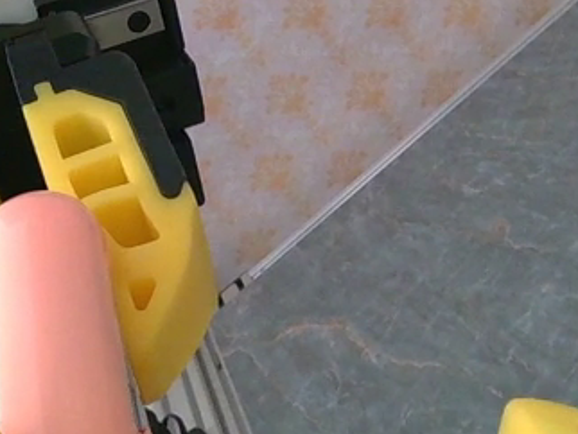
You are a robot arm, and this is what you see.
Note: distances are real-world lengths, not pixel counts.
The Euclidean distance from the spot at pixel (392,70) to the spot at pixel (99,180) measures 0.69 m.
The estimated distance from the spot at pixel (340,334) to the spot at pixel (327,210) is 0.18 m.
From the viewpoint of this photo, the spot at pixel (40,85) is 0.14 m away.
Relative to the camera, the spot at pixel (347,282) sits at a depth of 0.66 m.
Checking the spot at pixel (99,180) against the spot at pixel (327,210), the one with less depth is the spot at pixel (99,180).
